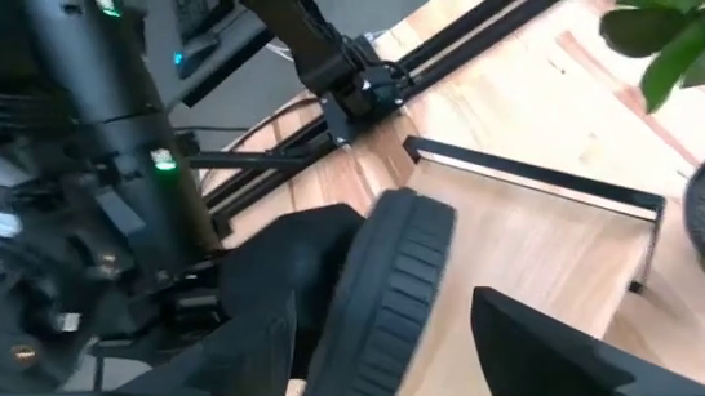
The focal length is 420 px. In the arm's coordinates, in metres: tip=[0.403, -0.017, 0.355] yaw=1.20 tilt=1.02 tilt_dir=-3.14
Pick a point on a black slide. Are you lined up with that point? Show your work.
Black slide: pixel (397, 258)
Where the gripper would land if lowered straight down: (399, 313)
Gap right in the picture ≈ 0.002 m
Gap up in the picture ≈ 0.015 m
Picture right, in the arm's axes = (cos(yaw), sin(yaw)) = (cos(1.20), sin(1.20)) = (0.362, 0.932)
Picture up, in the arm's axes = (-sin(yaw), cos(yaw)) = (-0.932, 0.362)
Move = gap right × picture right + gap up × picture up = 0.002 × (0.362, 0.932) + 0.015 × (-0.932, 0.362) = (-0.013, 0.007) m
Goal = tip + move = (0.403, -0.017) + (-0.013, 0.007) = (0.390, -0.010) m
Distance to move = √((-0.013)² + 0.007²) = 0.015 m
Lined up (within 0.02 m)? 0.015 < 0.02, so yes
